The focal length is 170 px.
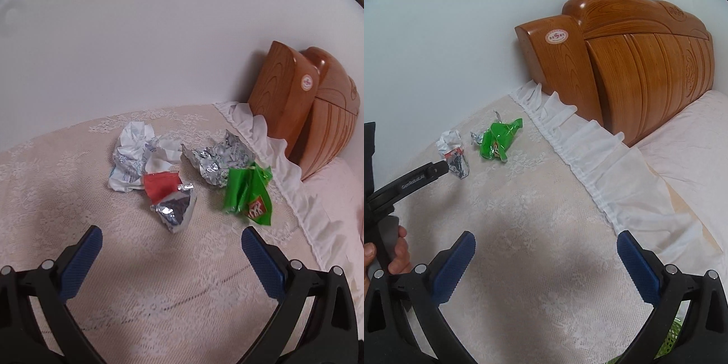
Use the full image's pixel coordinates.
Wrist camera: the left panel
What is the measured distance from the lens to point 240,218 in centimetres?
20.3

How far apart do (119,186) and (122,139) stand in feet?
0.17

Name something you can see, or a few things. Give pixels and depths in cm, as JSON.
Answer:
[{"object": "red-and-silver foil packet", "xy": [171, 201], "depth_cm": 16.7}, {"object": "green wrapper", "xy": [247, 193], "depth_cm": 18.8}, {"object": "crumpled silver foil", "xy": [216, 162], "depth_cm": 24.5}, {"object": "crumpled white paper", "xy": [135, 156], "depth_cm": 18.8}]

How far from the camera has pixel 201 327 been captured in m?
0.12

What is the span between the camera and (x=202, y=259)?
0.17 m

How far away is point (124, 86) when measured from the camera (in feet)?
0.77

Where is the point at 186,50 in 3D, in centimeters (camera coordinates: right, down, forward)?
(1.1, -21.3, 22.0)

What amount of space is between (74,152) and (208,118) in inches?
9.41

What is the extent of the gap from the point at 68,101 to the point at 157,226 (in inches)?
9.02

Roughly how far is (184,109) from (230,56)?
14.5cm

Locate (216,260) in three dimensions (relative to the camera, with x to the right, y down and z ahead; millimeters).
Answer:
(38, 84, 169)

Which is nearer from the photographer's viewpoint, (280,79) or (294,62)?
(294,62)

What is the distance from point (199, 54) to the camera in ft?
0.77

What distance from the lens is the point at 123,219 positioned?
0.577 ft

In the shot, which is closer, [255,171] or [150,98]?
[255,171]

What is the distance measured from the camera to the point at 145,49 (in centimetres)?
19.6

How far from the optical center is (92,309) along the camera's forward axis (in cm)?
11.5

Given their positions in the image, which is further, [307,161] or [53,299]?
[307,161]
